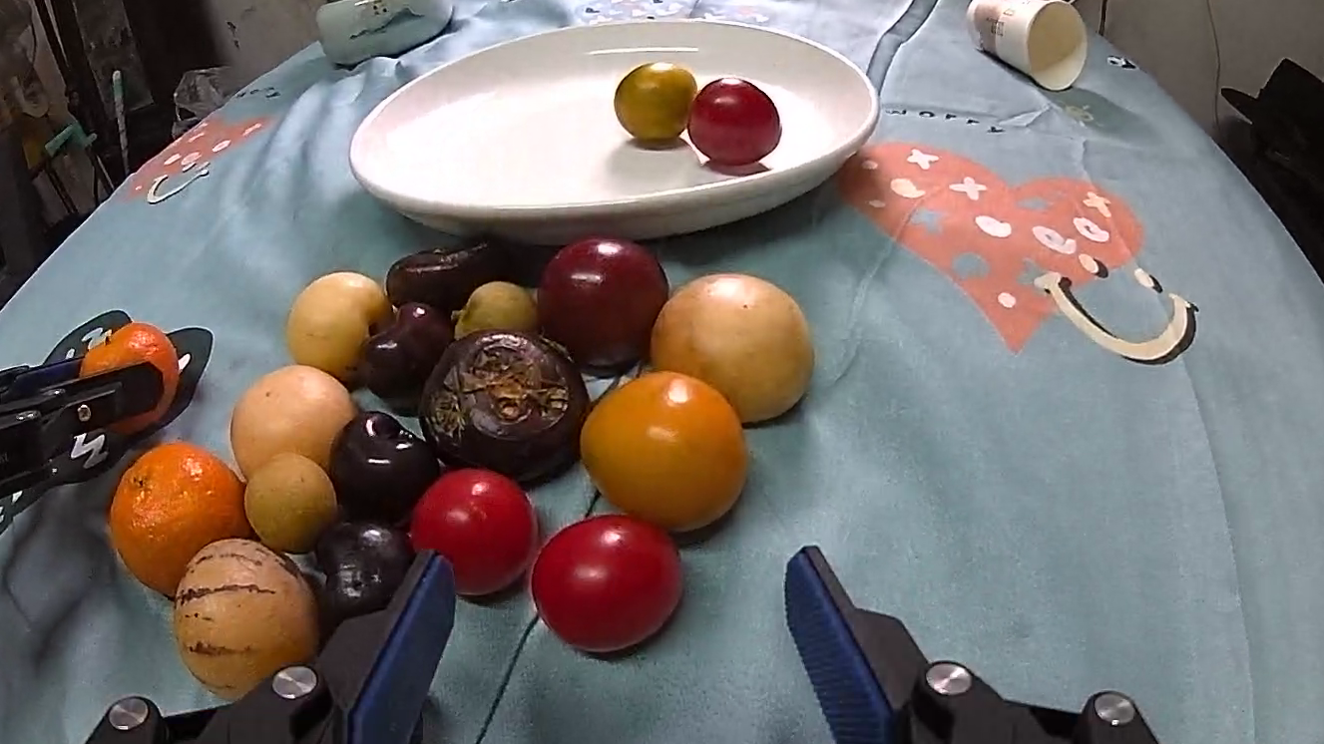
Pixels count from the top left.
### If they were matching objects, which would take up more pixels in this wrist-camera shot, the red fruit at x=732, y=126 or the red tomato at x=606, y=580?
the red tomato

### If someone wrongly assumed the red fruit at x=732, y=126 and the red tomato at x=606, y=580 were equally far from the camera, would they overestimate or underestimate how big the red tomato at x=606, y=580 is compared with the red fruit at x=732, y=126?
overestimate

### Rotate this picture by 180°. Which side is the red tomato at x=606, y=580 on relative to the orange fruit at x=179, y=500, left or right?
left

